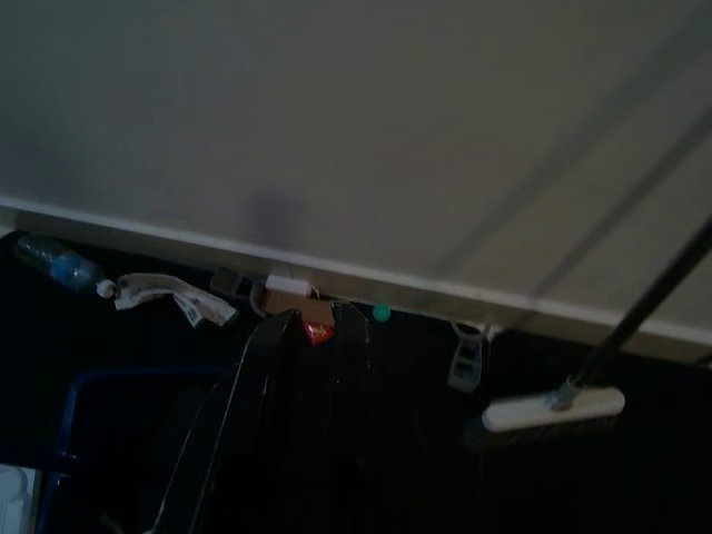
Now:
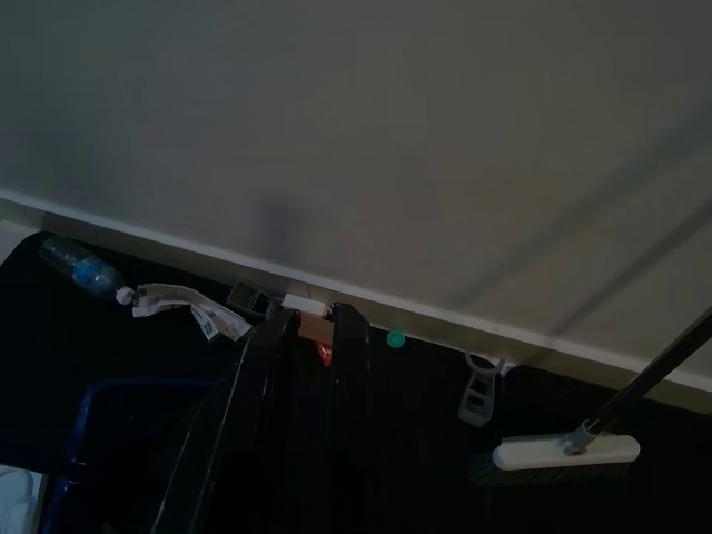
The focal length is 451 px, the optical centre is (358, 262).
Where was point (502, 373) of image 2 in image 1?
[488, 338]
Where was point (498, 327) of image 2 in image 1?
[481, 293]
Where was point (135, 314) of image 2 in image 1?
[117, 306]
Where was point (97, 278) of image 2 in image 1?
[76, 273]
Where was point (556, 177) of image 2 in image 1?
[525, 134]
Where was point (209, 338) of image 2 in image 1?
[194, 325]
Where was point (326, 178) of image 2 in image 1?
[297, 152]
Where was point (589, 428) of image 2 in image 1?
[573, 384]
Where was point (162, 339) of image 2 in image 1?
[148, 330]
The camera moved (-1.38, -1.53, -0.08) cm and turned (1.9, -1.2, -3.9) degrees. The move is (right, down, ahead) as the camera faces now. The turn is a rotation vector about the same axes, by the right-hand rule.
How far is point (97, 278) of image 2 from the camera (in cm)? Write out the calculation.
Same point in image 1: (76, 273)
Lens distortion: small
Without the rotation = (76, 273) rotated by (-1.9, 1.2, 3.9) degrees = (88, 269)
Disparity in x = 88 - 97 = -9 px, too small to triangulate
Depth ≈ 71.4 cm
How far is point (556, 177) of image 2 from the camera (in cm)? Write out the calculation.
Same point in image 1: (525, 134)
Lens distortion: small
Without the rotation = (525, 134) rotated by (-1.9, 1.2, 3.9) degrees = (542, 161)
Disparity in y = 161 - 177 = -16 px
Pixels from centre = 161 - 262 = -101 px
Depth = (focal length * move down - pixels from centre * move ahead) / disparity = (451 * (-1.53) - (-101) * (-0.08)) / (-16) = (-690.03 - 8.08) / (-16) = -698.11 / (-16) = 43.6 cm
